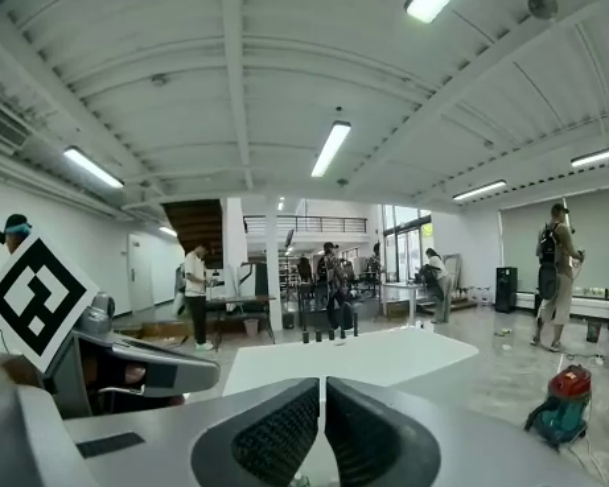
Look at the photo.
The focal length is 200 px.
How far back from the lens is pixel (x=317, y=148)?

Its depth is about 294 centimetres.

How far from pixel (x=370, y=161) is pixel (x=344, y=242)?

Roughly 226 centimetres in a straight line.

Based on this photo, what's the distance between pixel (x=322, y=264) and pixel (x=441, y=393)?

About 276 centimetres, straight-line.

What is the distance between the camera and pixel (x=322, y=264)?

Somewhere near 345 centimetres.

